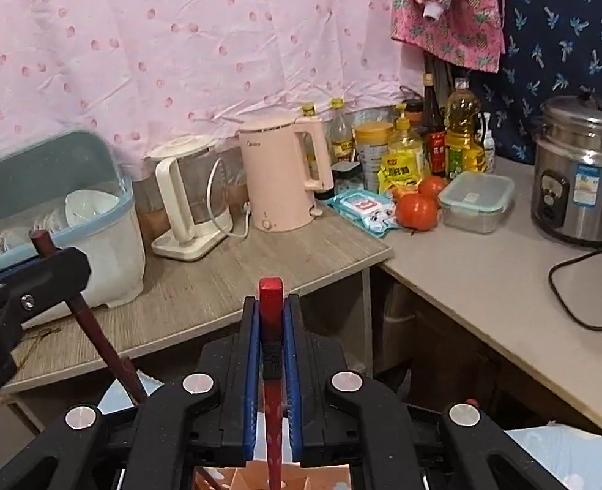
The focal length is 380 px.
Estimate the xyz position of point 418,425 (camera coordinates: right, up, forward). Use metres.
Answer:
(0.026, -0.040, 0.074)

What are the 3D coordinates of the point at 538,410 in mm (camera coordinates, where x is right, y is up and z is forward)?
(401, -284, 504)

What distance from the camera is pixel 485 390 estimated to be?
2.343 feet

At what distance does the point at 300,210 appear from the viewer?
2.689ft

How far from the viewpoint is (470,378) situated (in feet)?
2.478

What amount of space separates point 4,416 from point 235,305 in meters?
0.550

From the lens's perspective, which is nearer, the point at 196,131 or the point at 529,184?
the point at 196,131

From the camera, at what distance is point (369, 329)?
846mm

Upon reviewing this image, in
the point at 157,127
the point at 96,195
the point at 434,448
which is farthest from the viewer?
the point at 157,127

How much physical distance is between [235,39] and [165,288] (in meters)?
0.577

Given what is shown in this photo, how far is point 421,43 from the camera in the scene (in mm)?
865

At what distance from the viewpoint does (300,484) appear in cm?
28.8

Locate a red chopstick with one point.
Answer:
[271, 417]

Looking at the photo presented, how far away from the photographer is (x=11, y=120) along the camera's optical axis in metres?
0.619

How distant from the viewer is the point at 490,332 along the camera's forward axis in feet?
1.649

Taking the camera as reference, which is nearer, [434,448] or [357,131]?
[434,448]

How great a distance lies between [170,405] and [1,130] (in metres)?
0.877

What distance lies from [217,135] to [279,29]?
0.304 m
